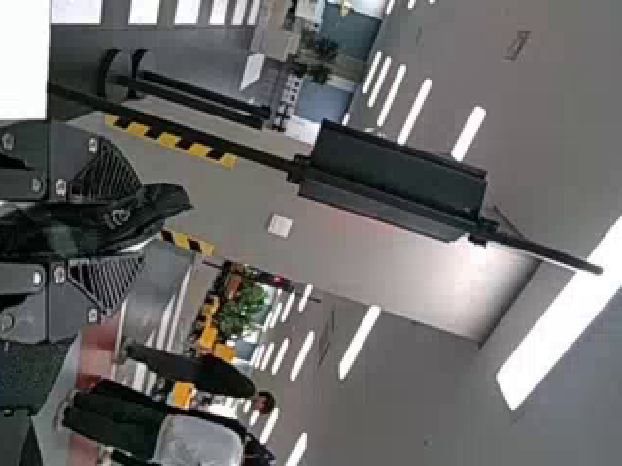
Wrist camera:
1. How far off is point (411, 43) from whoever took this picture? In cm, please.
806.8
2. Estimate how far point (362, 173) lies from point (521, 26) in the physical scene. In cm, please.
312.7
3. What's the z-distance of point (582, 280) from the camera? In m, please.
2.223
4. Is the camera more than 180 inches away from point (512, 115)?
no
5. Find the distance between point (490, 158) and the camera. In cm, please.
361.7
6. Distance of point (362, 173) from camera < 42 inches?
no
